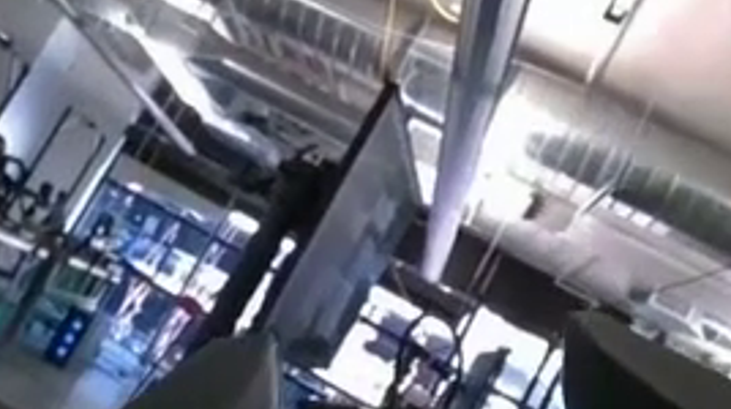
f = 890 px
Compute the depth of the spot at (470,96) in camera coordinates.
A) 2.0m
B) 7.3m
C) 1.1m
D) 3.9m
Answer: D)
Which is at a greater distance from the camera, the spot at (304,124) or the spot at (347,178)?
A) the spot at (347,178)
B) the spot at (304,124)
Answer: B)
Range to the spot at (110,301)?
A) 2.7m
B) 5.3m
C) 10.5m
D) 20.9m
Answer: B)
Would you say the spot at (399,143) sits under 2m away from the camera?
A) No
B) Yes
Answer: B)
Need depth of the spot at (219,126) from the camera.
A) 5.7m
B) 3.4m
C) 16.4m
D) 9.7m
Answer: A)
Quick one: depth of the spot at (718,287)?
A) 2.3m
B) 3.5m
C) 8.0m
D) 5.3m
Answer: D)
